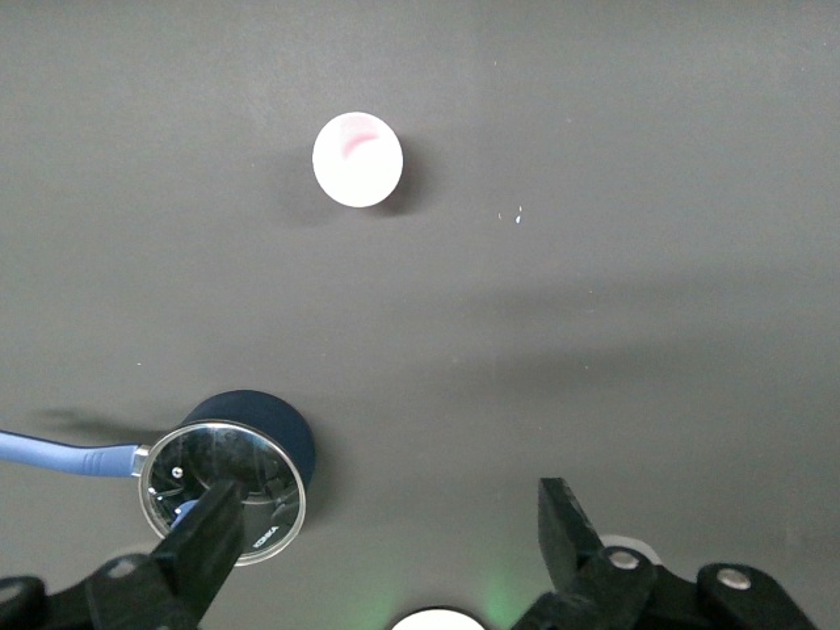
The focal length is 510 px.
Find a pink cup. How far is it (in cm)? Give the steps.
Position in the image: (358, 160)
Opposite edges: (324, 127), (390, 193)
Span in the image = √((390 - 324)² + (193 - 127)²) = 93 px
Actual span ≈ 8.4 cm
Depth = focal length · actual span / span in the image = 510 · 8.4 / 93 = 46.1 cm
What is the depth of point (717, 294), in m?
0.538
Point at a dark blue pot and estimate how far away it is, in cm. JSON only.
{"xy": [271, 416], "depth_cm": 54.2}
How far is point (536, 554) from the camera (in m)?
0.636
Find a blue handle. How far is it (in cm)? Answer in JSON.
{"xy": [66, 458], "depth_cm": 49.4}
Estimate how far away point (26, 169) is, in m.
0.508
